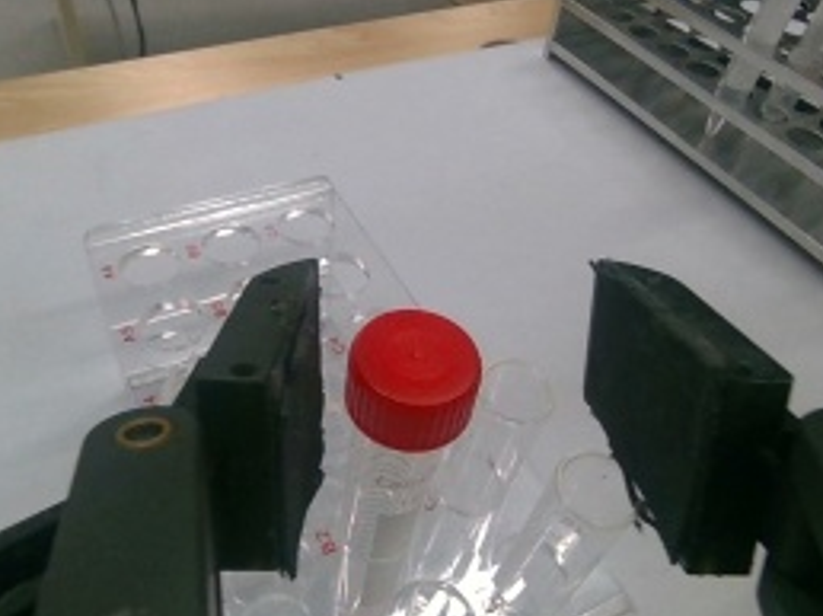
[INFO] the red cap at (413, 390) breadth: 0.8in
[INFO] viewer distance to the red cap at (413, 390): 4.0in
